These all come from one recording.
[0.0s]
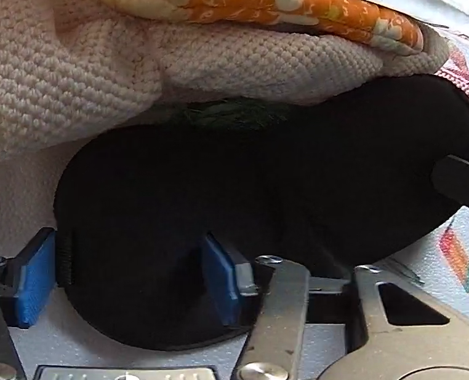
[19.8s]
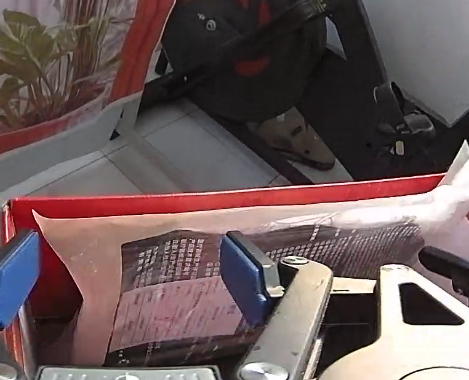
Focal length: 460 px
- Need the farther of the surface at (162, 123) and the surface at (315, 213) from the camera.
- the surface at (162, 123)
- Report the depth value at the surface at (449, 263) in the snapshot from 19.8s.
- 26.4 centimetres
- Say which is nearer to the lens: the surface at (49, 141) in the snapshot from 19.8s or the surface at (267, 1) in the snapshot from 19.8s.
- the surface at (49, 141) in the snapshot from 19.8s
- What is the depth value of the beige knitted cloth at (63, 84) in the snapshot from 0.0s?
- 12.4 centimetres
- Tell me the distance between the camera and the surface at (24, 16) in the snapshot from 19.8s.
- 57.0 centimetres
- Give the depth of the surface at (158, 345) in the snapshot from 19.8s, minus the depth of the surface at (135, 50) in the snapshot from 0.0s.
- 8.0 centimetres
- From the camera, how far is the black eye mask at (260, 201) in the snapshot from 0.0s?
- 19.8 centimetres
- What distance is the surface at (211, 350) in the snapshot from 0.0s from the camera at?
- 17.3 centimetres
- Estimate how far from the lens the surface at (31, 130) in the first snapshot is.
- 12.3 centimetres
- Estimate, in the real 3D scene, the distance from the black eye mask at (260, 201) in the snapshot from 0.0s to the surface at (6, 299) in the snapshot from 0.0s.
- 12.8 centimetres
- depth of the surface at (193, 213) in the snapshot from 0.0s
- 17.3 centimetres
